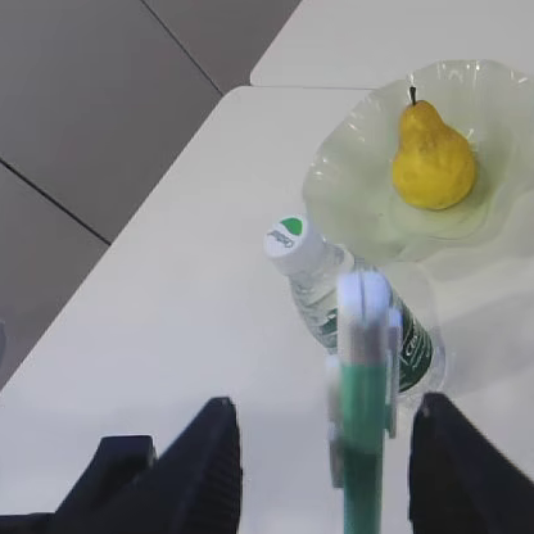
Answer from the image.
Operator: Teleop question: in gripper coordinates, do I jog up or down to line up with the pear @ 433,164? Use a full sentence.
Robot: For pointing at the pear @ 433,164, the required vertical shift in the gripper's frame is down.
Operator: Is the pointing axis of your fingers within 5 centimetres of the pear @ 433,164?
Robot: No
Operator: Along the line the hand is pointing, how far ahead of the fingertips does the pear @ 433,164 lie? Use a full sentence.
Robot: Along where the gripper points, the separation between its tips and the pear @ 433,164 is 400 millimetres.
